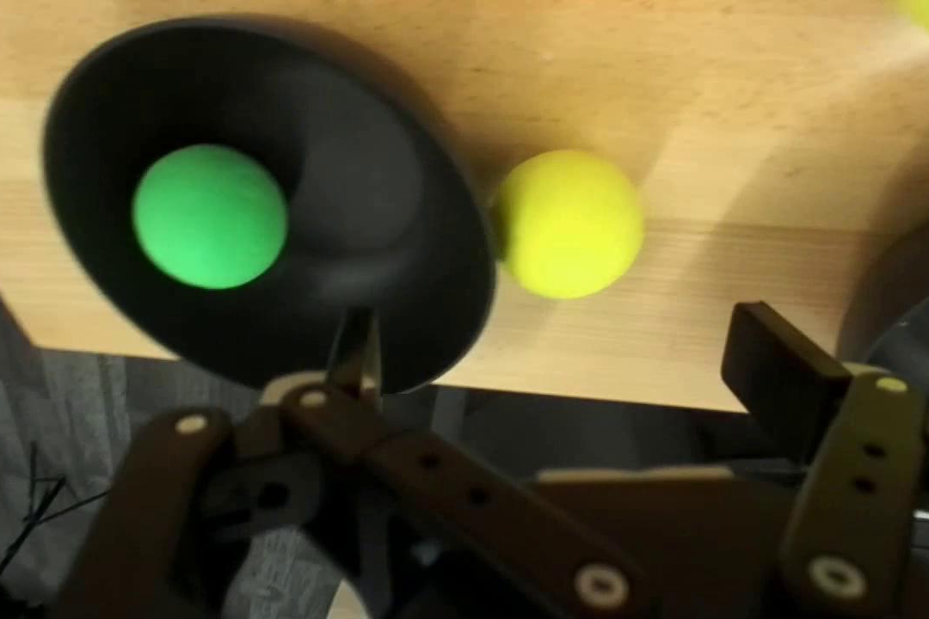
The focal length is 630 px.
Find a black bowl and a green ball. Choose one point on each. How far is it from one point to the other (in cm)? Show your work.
Black bowl: pixel (362, 172), depth ~ 27.9 cm
Green ball: pixel (210, 216), depth ~ 24.1 cm
Offset in the image plane ~ 5.8 cm
Depth offset = 27.9 - 24.1 = 3.8 cm
Straight-line distance = sqrt(offset in the image plane**2 + depth offset**2) = sqrt(5.8**2 + 3.8**2) = 6.9 cm
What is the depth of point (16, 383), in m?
1.896
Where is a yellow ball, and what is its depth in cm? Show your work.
Position in the image: (574, 223)
Edge pixels: (557, 150), (582, 297)
Apparent size = sqrt((582 - 557)**2 + (297 - 150)**2) = 149 px
Actual size ~ 5.7 cm
Depth = focal length * actual size / apparent size = 630 * 5.7 / 149 = 24.1 cm
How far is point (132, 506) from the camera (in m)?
0.087
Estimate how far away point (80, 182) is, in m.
0.232
